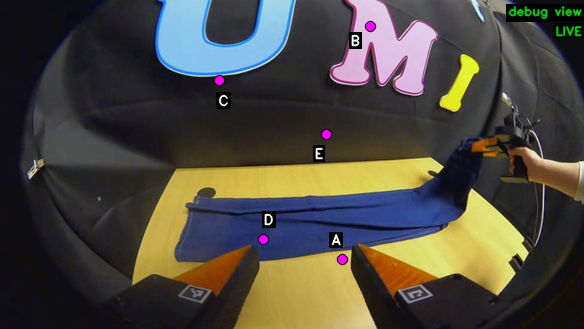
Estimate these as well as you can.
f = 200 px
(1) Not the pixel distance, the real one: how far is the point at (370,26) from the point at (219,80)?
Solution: 410 millimeters.
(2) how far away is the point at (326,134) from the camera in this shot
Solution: 573 millimeters.
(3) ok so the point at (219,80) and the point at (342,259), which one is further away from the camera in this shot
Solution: The point at (219,80).
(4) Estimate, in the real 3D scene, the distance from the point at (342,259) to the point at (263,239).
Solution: 170 millimeters.
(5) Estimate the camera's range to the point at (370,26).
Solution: 335 millimeters.
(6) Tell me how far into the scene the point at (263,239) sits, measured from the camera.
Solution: 375 millimeters.
